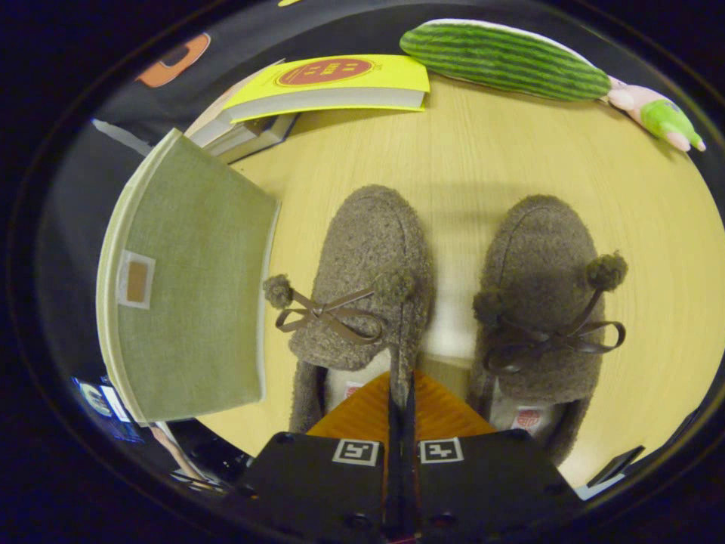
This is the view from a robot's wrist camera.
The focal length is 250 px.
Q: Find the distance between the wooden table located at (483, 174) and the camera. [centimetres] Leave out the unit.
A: 19.9
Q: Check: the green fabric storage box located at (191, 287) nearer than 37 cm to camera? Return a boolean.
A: True
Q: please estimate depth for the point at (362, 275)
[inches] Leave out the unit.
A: 5.7
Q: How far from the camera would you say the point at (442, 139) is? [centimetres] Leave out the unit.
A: 22.6
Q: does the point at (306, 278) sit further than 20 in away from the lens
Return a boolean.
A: False
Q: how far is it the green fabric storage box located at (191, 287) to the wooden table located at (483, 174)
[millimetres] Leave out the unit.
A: 285
